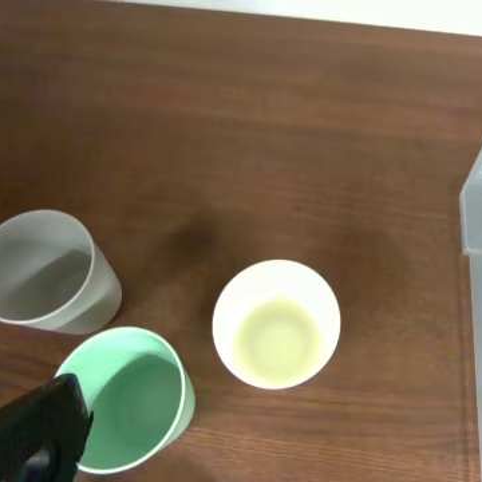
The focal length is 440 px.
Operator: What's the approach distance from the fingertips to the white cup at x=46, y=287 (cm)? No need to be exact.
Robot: 22 cm.
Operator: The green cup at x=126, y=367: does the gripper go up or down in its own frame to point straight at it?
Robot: Down.
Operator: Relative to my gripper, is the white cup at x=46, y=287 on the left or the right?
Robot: Left.
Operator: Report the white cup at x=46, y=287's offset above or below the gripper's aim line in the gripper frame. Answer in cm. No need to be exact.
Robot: 11 cm down.
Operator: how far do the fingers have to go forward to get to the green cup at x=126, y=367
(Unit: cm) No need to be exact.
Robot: 16 cm.
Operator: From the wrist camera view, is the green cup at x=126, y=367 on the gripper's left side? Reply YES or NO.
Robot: YES.
